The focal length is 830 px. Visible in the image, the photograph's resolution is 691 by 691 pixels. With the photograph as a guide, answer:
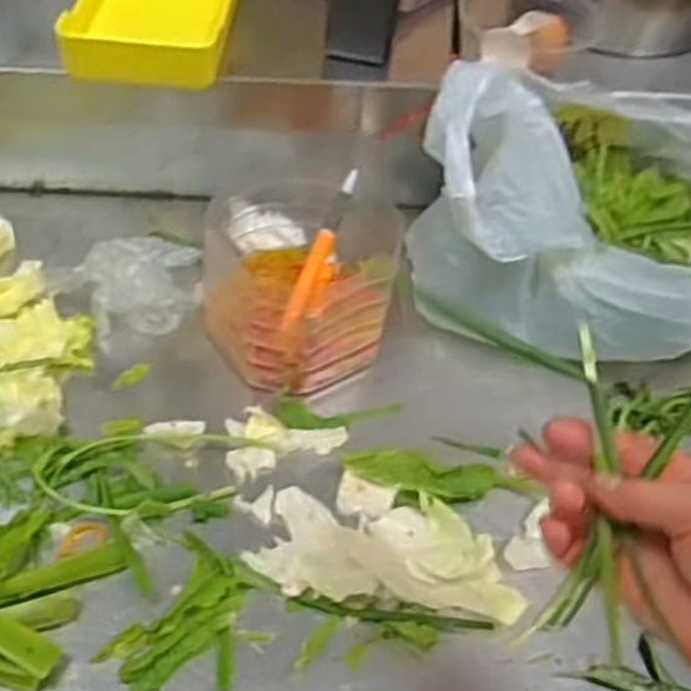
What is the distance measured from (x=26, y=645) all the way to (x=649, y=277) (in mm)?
483

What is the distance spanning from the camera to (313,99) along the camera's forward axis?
2.722ft

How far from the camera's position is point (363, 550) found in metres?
0.524

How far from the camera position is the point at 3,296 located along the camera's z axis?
0.634 meters

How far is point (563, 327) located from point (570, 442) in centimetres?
24.5

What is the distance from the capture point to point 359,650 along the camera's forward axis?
48.5 centimetres

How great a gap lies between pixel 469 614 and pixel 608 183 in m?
0.389

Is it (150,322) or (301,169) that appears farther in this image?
(301,169)

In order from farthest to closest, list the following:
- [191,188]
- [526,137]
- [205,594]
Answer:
[191,188], [526,137], [205,594]

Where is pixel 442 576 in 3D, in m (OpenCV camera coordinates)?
(0.060, 0.148, 0.521)

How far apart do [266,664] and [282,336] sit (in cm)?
23.2

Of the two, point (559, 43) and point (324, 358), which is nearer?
point (324, 358)

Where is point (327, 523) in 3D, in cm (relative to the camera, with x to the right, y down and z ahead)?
(-1.3, 11.9, 54.2)

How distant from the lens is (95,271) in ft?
2.044

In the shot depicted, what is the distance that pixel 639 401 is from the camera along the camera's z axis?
2.144 feet

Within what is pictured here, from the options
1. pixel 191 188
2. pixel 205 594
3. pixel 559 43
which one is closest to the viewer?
pixel 205 594

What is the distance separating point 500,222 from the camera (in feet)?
2.010

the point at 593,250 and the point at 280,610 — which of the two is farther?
the point at 593,250

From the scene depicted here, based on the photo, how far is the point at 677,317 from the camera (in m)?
0.608

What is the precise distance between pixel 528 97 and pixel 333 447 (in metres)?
0.281

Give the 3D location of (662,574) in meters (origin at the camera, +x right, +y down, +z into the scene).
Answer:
(0.136, 0.100, 0.367)

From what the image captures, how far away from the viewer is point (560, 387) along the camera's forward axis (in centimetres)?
65.4

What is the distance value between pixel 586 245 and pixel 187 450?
0.325 meters
